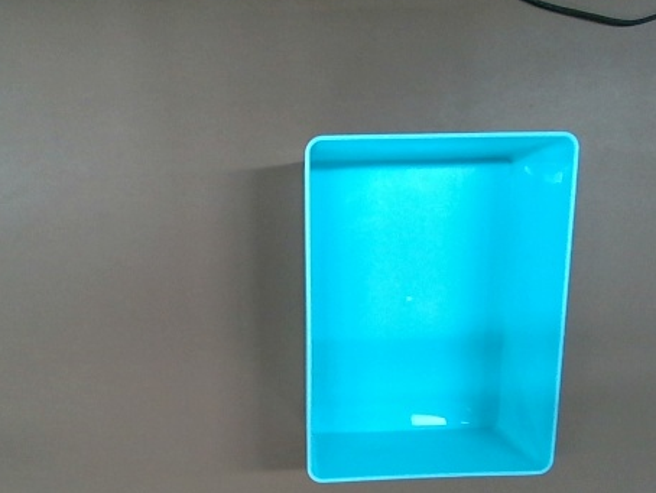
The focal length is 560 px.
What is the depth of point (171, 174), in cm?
57.9
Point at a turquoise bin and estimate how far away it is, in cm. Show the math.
Location: (437, 234)
Edge pixels: (307, 307), (566, 305)
Size in pixels = sqrt((566 - 307)^2 + (307 - 305)^2) = 259 px
Real size: about 24.8 cm
Distance = focal length * real size / size in pixels = 560 * 24.8 / 259 = 53.6 cm
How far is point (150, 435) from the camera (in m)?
0.63
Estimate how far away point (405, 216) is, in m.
0.59
